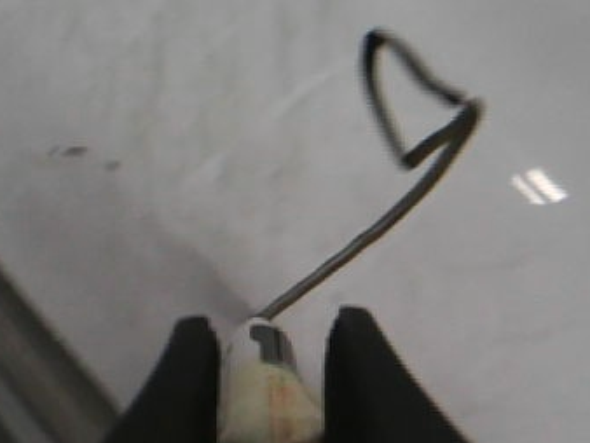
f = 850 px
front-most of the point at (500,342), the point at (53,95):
The point at (500,342).
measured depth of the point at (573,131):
18 cm.
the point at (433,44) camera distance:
19 cm.
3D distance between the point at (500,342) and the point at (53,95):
13 cm.
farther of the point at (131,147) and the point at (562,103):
The point at (131,147).
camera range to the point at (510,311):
19 cm.
